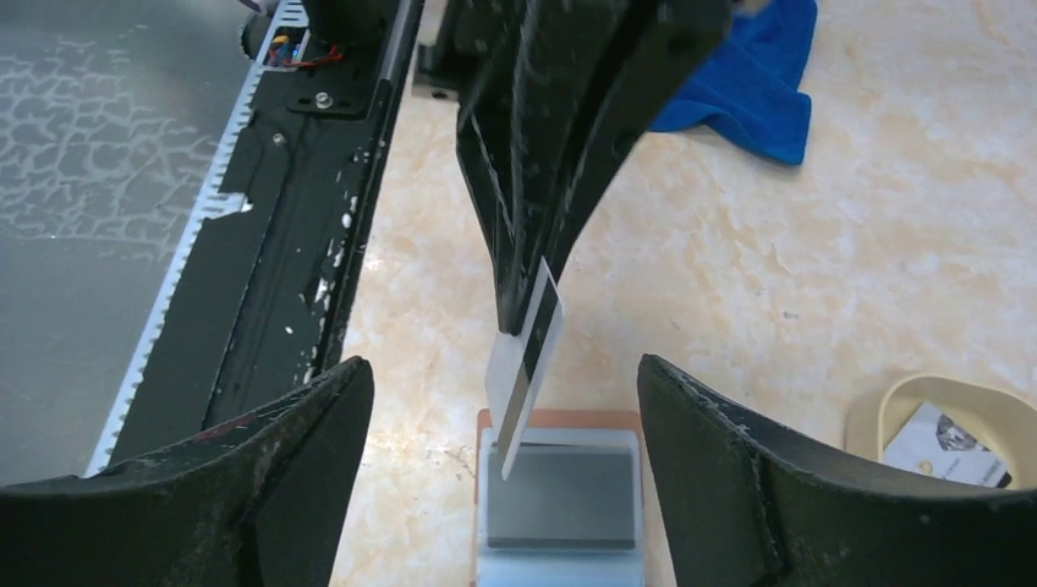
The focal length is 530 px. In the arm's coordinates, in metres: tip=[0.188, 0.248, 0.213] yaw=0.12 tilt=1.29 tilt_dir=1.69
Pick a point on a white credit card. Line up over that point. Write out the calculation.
White credit card: pixel (520, 357)
Where the gripper would land: (507, 408)
Error right in the image ≈ 0.005 m
Error up in the image ≈ 0.016 m
Image right, in the arm's axes = (cos(yaw), sin(yaw)) = (cos(0.12), sin(0.12)) = (0.993, 0.120)
Image up, in the arm's axes = (-sin(yaw), cos(yaw)) = (-0.120, 0.993)
Move = error right * image right + error up * image up = 0.005 * (0.993, 0.120) + 0.016 * (-0.120, 0.993) = (0.003, 0.016) m
Target = tip + move = (0.188, 0.248) + (0.003, 0.016) = (0.191, 0.264) m
Length of the move = sqrt(0.003^2 + 0.016^2) = 0.016 m
Lined up before moving (within 0.02 m)? 0.016 < 0.02, so yes
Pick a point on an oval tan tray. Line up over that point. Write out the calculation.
Oval tan tray: pixel (992, 412)
Where the gripper would land: (507, 408)
Error right in the image ≈ 0.299 m
Error up in the image ≈ 0.025 m
Image right, in the arm's axes = (cos(yaw), sin(yaw)) = (cos(0.12), sin(0.12)) = (0.993, 0.120)
Image up, in the arm's axes = (-sin(yaw), cos(yaw)) = (-0.120, 0.993)
Move = error right * image right + error up * image up = 0.299 * (0.993, 0.120) + 0.025 * (-0.120, 0.993) = (0.294, 0.061) m
Target = tip + move = (0.188, 0.248) + (0.294, 0.061) = (0.482, 0.309) m
Length of the move = sqrt(0.294^2 + 0.061^2) = 0.300 m
Lined up before moving (within 0.02 m)? 0.300 >= 0.02, so no
